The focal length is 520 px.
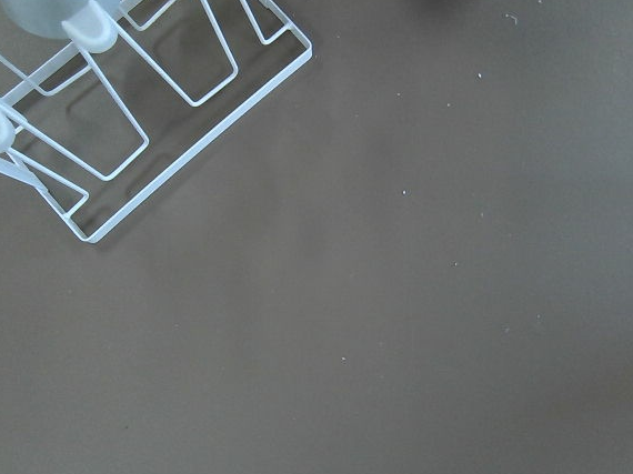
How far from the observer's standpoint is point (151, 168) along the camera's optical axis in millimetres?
397

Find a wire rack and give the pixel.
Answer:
[126,88]

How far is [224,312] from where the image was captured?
0.383m

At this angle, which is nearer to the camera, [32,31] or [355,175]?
[32,31]

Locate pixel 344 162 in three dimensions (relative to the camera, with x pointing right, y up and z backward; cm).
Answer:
(2.2, 5.7, -39.7)

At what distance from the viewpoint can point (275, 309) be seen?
1.257ft

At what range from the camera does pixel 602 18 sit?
41.0cm

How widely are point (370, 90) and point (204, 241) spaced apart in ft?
0.569

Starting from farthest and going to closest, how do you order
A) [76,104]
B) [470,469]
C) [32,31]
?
[76,104] > [470,469] > [32,31]

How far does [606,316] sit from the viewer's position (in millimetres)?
380

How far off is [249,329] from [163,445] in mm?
102

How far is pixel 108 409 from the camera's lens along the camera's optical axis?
375mm

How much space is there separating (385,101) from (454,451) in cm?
26.5

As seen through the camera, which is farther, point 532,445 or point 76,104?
point 76,104

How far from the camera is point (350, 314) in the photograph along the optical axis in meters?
0.382

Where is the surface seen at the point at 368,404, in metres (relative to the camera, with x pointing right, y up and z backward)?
(0.037, -0.121, -0.374)

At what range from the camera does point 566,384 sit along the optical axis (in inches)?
14.74

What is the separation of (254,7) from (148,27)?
8.7 cm
